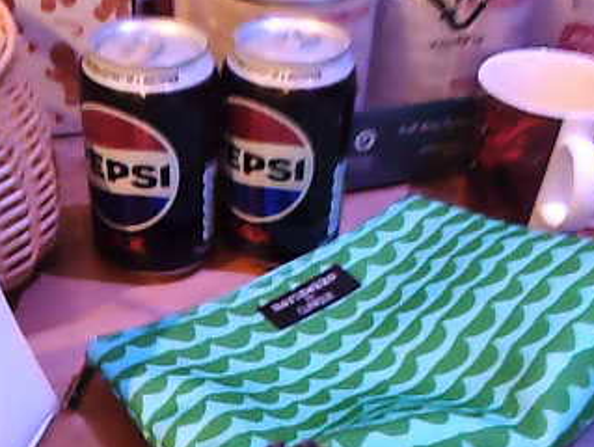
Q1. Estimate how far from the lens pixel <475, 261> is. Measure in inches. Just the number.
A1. 15.4

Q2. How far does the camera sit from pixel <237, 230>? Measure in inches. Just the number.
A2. 16.7

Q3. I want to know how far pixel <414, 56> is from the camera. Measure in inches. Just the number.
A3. 19.1

